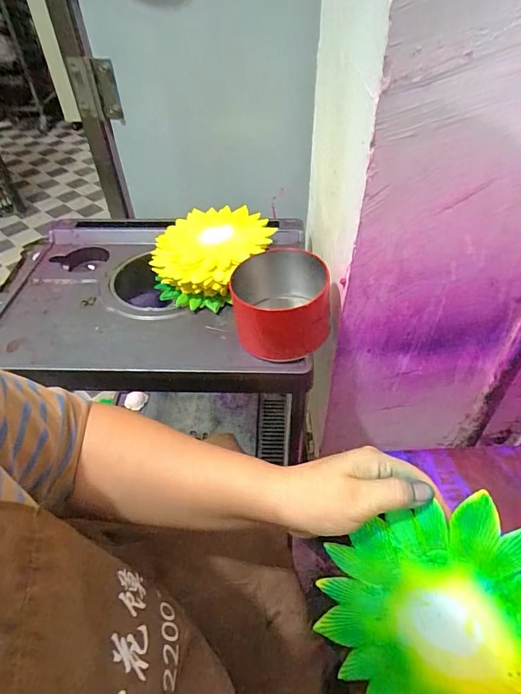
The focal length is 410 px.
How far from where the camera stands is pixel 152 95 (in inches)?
35.92

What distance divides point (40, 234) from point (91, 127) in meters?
1.24

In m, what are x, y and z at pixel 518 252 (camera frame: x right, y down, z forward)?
(0.305, -0.112, 0.481)

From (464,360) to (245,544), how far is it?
0.42 m

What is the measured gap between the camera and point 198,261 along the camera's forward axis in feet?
2.02

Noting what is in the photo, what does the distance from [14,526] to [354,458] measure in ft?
0.71

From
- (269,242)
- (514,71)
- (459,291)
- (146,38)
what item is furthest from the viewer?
(146,38)

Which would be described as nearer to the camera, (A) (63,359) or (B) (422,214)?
(B) (422,214)

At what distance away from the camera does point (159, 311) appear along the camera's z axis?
24.76 inches

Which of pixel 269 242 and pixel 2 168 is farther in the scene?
pixel 2 168

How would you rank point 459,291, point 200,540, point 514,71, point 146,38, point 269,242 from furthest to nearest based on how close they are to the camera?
point 146,38 > point 269,242 > point 459,291 > point 200,540 > point 514,71

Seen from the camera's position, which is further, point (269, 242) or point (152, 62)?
point (152, 62)

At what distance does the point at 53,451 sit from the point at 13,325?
15.08 inches

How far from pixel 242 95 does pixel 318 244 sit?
0.39m

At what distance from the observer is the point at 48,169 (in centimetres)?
234.9

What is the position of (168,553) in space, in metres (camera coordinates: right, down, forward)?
(-0.097, 0.217, 0.429)

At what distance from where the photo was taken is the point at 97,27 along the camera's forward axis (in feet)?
2.71

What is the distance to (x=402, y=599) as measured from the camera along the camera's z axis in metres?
0.28

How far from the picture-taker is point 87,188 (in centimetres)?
216.9

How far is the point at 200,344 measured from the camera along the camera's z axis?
22.66 inches

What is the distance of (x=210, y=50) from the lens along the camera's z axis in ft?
2.46

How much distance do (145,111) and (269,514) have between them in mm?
986

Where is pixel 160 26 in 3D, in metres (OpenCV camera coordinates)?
(-0.181, -0.580, 0.736)
